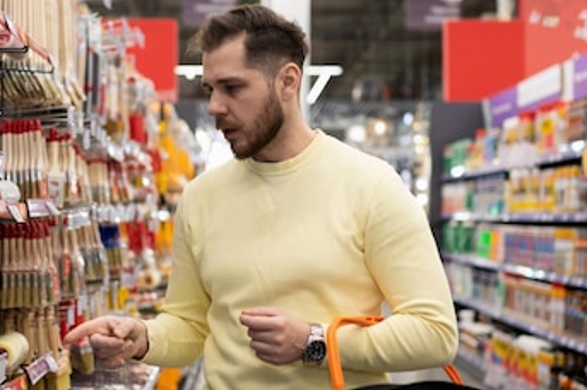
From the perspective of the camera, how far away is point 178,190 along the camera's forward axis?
849 centimetres

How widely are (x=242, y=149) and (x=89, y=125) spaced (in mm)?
2079

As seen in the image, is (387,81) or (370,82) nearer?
(370,82)

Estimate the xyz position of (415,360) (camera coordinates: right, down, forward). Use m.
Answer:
(0.23, 0.31, 2.14)

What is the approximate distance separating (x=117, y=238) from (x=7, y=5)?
6.54 ft

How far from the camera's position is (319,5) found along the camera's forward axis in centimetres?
2677

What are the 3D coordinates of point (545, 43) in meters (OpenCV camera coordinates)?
(3.11, -1.87, 14.28)

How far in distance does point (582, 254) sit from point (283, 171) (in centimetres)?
538

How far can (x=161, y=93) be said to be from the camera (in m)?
14.2

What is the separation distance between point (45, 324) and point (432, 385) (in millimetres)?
1762

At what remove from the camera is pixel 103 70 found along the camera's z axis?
465 centimetres

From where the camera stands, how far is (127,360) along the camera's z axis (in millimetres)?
2417

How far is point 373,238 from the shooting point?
7.27 feet

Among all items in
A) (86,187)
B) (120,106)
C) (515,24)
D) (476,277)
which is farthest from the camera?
(515,24)

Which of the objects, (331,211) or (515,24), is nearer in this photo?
(331,211)

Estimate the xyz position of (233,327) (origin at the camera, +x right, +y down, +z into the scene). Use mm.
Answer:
(-122, 270, 2303)

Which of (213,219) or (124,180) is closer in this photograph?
(213,219)

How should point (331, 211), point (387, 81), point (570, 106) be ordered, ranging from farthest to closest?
point (387, 81), point (570, 106), point (331, 211)

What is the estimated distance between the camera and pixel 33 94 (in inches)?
132

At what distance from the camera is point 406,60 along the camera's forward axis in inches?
1290

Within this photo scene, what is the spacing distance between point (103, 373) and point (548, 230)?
14.1 feet

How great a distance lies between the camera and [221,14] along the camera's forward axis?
2282 millimetres

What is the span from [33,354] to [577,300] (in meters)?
4.94
